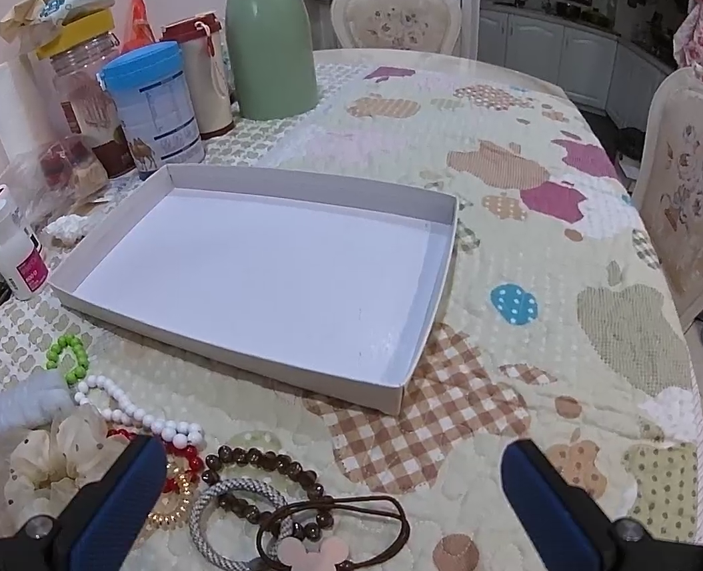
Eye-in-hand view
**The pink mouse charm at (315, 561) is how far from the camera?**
About 177 mm

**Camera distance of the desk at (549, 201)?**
About 411 mm

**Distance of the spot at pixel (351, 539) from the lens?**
About 192 mm

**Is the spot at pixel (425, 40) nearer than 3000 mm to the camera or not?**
Yes

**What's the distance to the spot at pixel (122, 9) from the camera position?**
About 571 mm

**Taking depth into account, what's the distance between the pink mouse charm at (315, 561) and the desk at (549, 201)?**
About 411 mm

